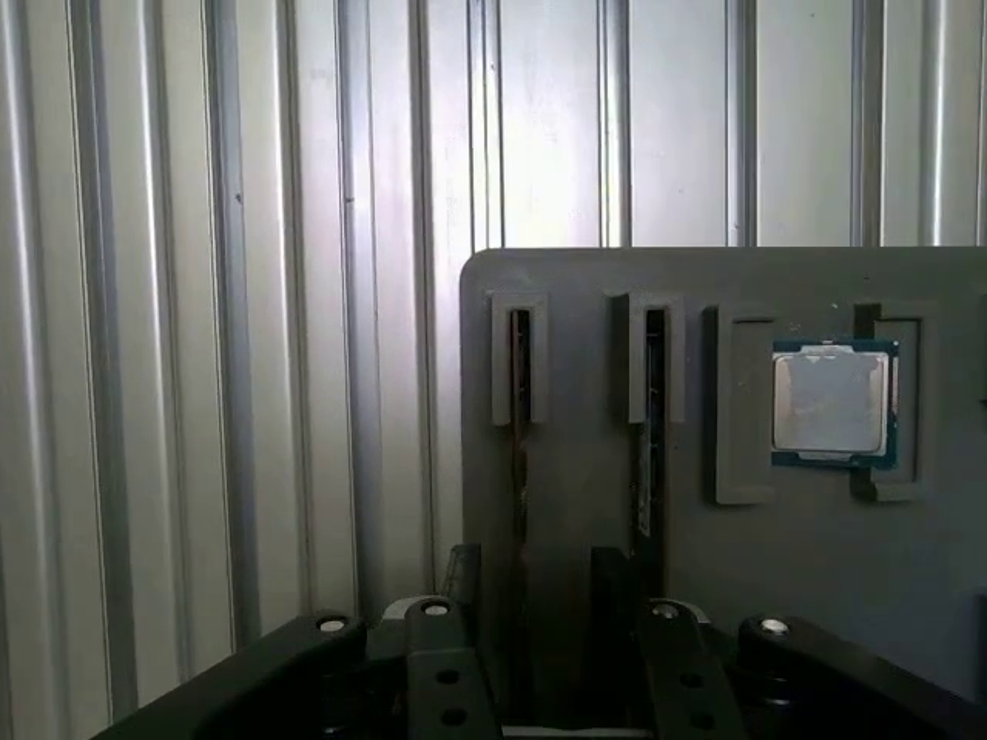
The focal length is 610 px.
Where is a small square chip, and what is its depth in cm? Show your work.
Position in the image: (835, 386)
Edges: (835, 341), (835, 466)
Span in pixels = 466 − 341 = 125 px
Real span ≈ 3.7 cm
Distance from the camera = focal length × real span ÷ span in pixels = 610 × 3.7 ÷ 125 = 18.1 cm
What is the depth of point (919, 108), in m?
0.187
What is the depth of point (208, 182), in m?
0.186
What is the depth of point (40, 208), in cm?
18.5
